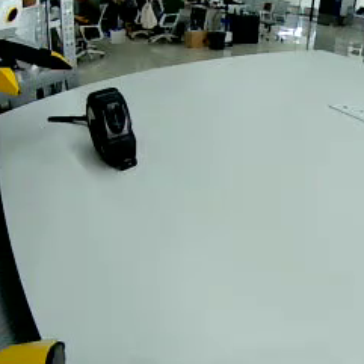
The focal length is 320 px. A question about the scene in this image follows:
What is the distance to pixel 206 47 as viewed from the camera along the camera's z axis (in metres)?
4.287

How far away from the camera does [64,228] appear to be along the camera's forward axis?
31.4cm

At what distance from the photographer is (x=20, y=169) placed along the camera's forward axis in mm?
421

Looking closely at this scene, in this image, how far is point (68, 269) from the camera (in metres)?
0.268

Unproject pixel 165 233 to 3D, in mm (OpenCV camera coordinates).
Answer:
(-16, 48, 302)

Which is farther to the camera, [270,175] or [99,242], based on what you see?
[270,175]

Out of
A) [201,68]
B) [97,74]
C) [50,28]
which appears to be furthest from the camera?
[97,74]

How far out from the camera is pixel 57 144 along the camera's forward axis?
47.7cm

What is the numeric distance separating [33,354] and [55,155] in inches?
15.62

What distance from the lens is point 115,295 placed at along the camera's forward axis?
0.798 feet

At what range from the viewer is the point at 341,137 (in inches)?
18.00

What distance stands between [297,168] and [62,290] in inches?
11.91

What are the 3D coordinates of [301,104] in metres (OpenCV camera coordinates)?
(0.226, -0.152, 0.577)

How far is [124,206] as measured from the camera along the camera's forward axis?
0.340 metres

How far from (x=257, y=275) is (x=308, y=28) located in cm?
557.8

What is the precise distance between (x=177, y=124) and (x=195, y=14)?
4668mm

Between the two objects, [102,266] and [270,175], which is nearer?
[102,266]
